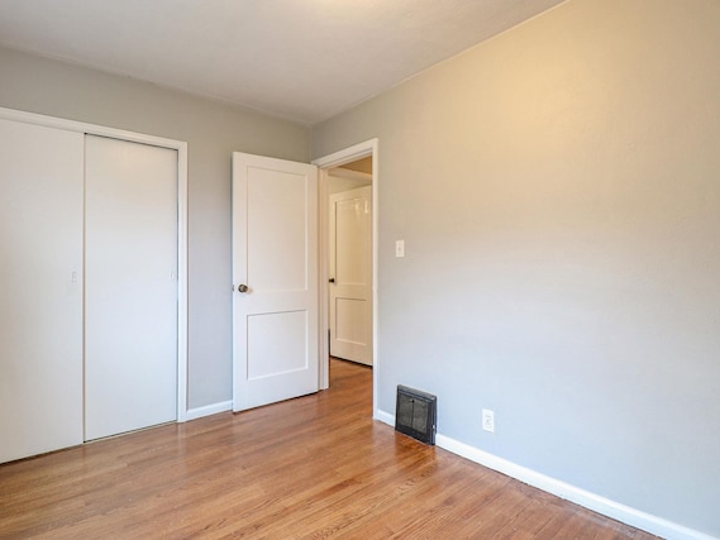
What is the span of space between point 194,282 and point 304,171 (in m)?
1.30

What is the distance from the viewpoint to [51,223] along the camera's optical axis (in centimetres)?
234

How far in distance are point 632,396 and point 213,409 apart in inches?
108

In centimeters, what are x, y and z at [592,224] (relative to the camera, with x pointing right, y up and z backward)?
(108, 21, -169)

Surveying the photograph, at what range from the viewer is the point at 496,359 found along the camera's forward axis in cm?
206

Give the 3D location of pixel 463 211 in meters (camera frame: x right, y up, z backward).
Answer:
(0.63, 0.35, -2.22)

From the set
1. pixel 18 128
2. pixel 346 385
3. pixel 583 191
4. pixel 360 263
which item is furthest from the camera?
pixel 360 263

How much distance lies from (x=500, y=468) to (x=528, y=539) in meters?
0.53

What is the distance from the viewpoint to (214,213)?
2964 millimetres

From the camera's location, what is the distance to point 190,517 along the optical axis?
1706 millimetres

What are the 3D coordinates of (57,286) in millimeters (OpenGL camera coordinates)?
(-1860, -102, -2359)

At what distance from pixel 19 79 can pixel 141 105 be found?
61cm

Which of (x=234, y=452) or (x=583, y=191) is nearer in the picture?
(x=583, y=191)

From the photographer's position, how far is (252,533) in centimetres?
159

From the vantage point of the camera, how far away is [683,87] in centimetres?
144

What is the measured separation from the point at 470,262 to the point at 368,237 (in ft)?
7.20

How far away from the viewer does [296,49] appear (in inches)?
87.2

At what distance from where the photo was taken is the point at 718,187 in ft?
4.49

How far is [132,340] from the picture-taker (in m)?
2.63

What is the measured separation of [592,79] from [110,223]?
293 cm

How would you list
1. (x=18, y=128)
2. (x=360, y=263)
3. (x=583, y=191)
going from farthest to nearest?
1. (x=360, y=263)
2. (x=18, y=128)
3. (x=583, y=191)

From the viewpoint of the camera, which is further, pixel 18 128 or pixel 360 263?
pixel 360 263
